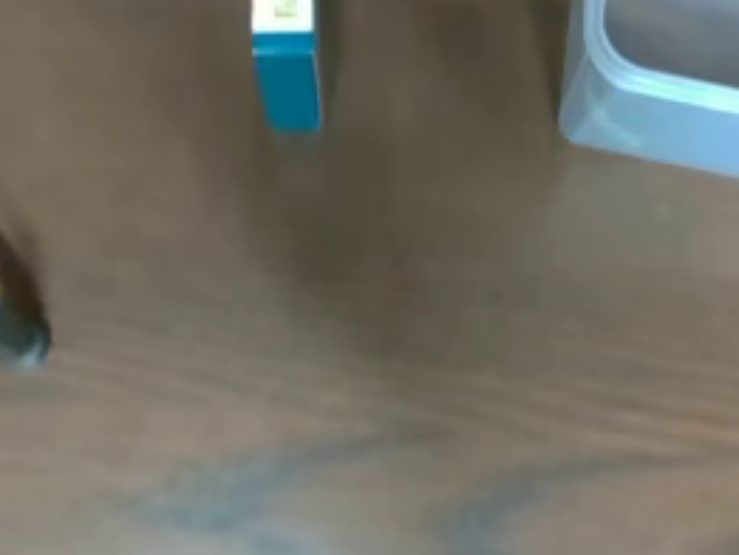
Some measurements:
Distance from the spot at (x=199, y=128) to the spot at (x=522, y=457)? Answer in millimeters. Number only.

183

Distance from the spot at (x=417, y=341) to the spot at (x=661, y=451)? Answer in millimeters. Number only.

104

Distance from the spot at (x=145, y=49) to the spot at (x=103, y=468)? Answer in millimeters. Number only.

168

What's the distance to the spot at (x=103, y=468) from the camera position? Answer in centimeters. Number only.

35.2

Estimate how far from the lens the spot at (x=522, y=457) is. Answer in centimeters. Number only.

35.7

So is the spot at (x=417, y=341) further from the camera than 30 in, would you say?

Nope

